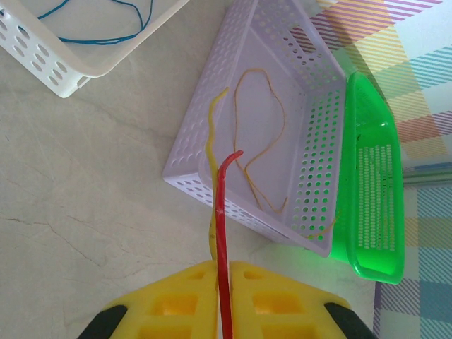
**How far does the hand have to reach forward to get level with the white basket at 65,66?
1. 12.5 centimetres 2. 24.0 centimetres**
1

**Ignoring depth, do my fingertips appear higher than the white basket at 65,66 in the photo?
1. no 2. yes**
1

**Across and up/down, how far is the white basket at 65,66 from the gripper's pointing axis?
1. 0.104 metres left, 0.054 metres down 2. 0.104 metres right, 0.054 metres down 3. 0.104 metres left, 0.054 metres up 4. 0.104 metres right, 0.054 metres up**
3

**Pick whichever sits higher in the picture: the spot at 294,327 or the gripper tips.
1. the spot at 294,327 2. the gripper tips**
2

